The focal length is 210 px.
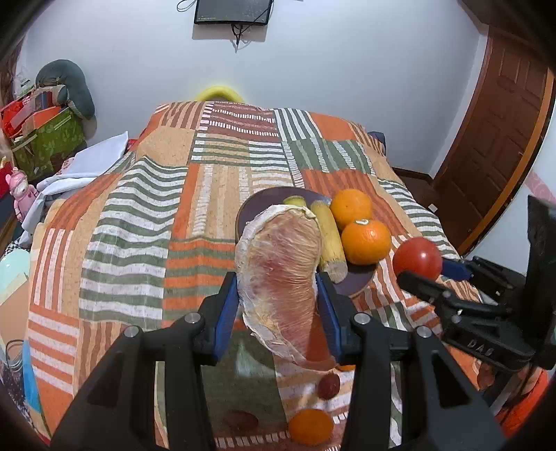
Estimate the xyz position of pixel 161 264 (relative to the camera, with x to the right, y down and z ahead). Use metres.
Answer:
(-0.134, 0.046, 0.214)

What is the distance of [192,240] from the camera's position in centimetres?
24.1

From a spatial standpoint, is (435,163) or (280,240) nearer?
(280,240)

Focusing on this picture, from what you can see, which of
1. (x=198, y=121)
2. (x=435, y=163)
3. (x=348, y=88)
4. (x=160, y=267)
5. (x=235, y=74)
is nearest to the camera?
(x=160, y=267)

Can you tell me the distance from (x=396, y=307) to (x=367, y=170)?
323 millimetres

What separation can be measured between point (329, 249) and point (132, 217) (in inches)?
9.88

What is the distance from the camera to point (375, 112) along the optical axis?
1.299m

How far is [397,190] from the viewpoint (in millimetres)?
445

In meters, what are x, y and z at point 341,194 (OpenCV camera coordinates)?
(0.090, -0.043, 0.296)

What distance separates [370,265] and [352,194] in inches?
4.04

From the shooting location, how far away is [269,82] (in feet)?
3.508

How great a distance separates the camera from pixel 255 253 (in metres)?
0.101

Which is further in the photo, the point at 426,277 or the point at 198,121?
the point at 198,121

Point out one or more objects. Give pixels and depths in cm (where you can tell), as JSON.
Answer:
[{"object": "peeled pomelo wedge", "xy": [278, 273], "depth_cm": 10.1}, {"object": "purple plate", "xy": [248, 211], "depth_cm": 27.4}, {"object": "wooden door", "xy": [497, 138]}, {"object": "small tangerine", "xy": [310, 426]}, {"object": "striped patchwork bedspread", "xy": [138, 243], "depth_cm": 22.1}, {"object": "grey cushion", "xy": [66, 86]}]

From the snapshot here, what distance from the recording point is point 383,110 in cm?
128.9

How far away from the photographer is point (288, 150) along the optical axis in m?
0.463

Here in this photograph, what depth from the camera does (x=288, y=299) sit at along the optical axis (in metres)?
0.104

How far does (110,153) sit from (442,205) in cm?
239.3
